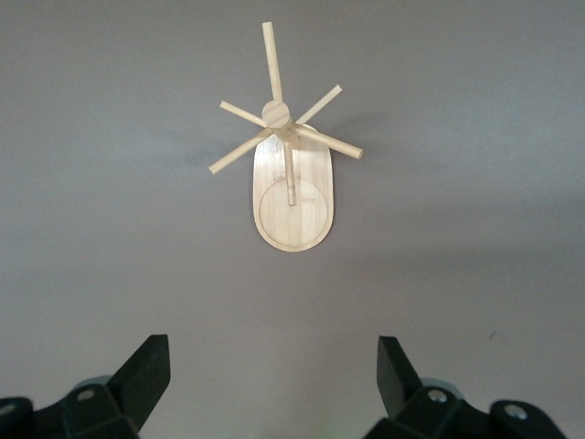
- Quick sanity check: is the rack at (291,174) closer than 50 centimetres to the end effector tips? (yes/no)
- Yes.
